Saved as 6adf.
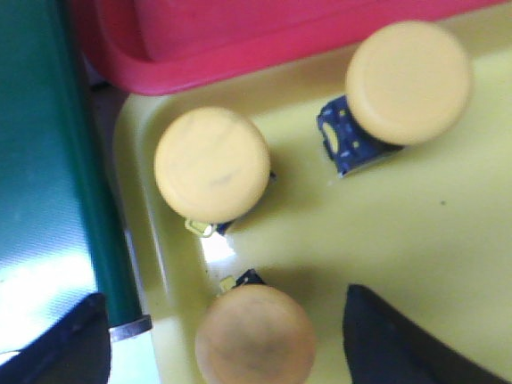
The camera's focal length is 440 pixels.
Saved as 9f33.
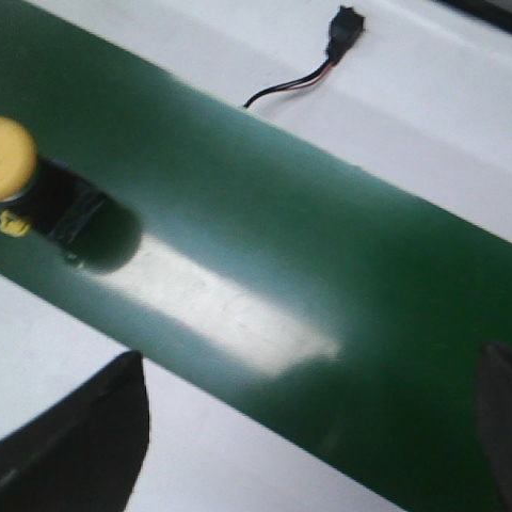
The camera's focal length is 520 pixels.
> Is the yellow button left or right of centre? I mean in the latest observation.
left
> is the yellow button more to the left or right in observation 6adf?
right
